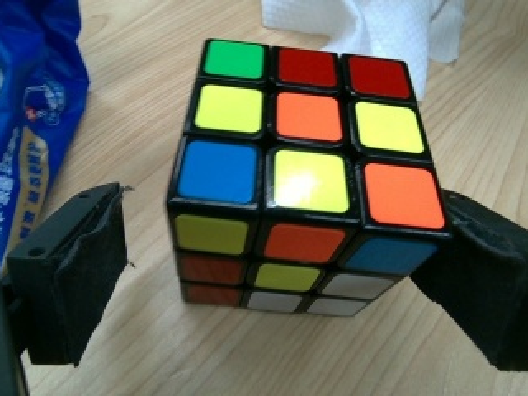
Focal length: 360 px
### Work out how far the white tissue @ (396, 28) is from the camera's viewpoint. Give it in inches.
7.3

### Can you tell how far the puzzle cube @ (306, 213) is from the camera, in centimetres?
6.2

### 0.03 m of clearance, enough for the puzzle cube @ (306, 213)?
Nope.

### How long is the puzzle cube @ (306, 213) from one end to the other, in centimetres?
7.2

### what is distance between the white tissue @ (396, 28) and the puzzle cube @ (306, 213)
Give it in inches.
6.8

